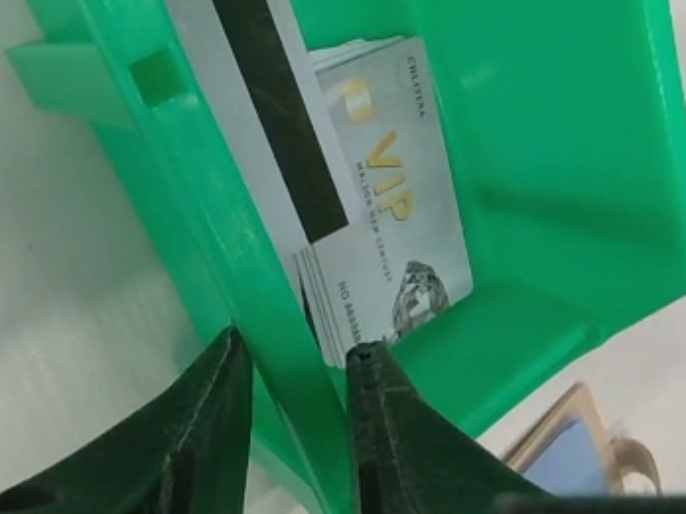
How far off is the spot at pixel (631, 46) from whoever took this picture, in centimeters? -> Depth: 17.9 centimeters.
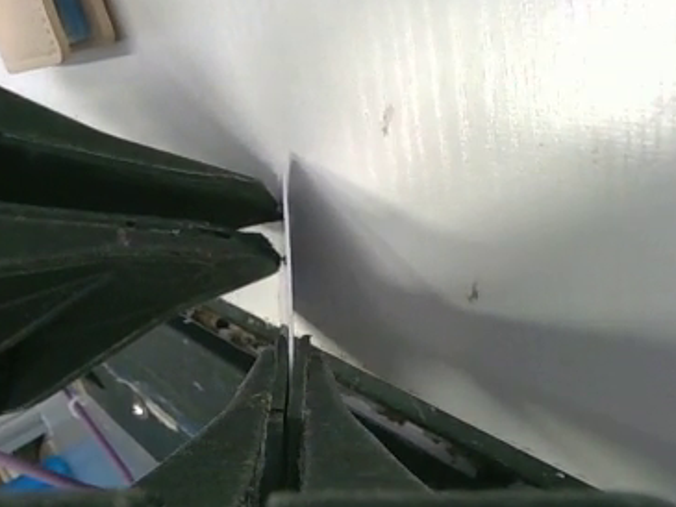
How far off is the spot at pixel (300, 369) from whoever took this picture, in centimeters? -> Depth: 12.7 centimeters.
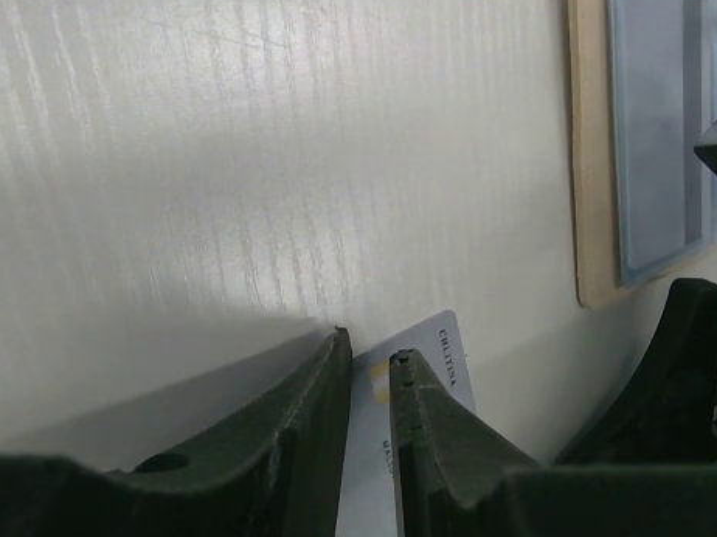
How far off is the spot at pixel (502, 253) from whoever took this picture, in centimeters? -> Depth: 17.8 centimeters.
